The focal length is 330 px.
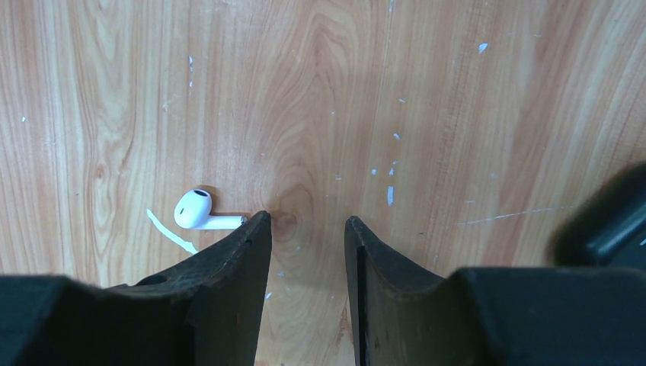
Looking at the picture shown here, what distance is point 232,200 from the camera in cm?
15.3

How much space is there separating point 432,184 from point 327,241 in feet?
0.179

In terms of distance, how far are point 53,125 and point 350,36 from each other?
14.1 cm

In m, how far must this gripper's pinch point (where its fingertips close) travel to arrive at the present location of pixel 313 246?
0.015

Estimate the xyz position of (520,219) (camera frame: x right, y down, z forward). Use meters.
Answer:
(0.090, 0.017, 0.145)

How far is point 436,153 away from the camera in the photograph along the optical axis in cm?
14.1

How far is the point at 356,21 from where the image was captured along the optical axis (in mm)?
130

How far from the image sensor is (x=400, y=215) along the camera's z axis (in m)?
0.149

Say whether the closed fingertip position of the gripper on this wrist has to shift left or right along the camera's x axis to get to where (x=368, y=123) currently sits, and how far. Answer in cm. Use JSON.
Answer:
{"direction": "right", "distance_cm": 2.7}

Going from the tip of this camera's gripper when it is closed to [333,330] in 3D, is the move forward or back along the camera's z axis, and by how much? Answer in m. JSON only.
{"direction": "forward", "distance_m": 0.018}

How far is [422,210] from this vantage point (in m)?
0.148

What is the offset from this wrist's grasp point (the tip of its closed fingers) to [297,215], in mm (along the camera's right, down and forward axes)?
(-4, -2, 4)

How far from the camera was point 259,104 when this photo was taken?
141 millimetres

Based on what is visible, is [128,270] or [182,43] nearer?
[182,43]

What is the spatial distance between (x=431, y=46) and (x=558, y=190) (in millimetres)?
83

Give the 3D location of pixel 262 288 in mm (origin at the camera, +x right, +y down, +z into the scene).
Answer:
(-22, 41, 126)

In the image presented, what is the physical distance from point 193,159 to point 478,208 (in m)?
0.131

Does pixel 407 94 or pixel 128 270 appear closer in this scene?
pixel 407 94

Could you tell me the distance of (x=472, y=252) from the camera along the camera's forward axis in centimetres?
15.1

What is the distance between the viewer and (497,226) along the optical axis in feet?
0.482

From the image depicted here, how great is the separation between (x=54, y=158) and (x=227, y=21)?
10.7cm

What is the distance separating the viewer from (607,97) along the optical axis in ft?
0.426

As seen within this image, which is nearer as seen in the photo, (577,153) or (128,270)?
(577,153)

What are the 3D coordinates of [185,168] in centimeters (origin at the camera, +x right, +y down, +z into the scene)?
(-6.2, -0.6, 15.1)

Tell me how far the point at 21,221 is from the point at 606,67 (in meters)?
0.275
